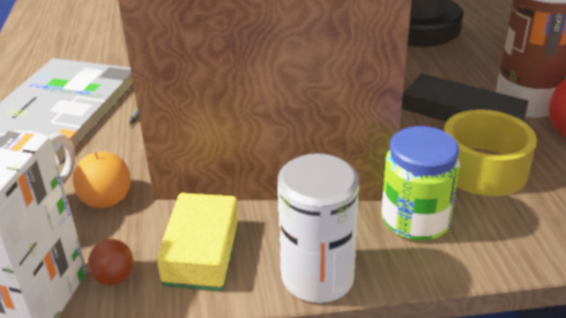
between the book at pixel column 56, row 103 and the spot at column 199, row 197 which is further from camera
Use a full sentence.
Answer:
Of the book at pixel column 56, row 103 and the spot at column 199, row 197, the one sitting further away is the book at pixel column 56, row 103.
Give me the depth of the spot at column 196, row 237. (in mm) Use a full sentence.
Answer:
The spot at column 196, row 237 lies at roughly 592 mm from the camera.
Looking at this photo, what's the depth of the spot at column 154, row 231? (in mm) Use a full sentence.
Answer:
The depth of the spot at column 154, row 231 is 654 mm.
does the spot at column 15, row 96 sit further than 400 mm away from the lens
Answer:
yep
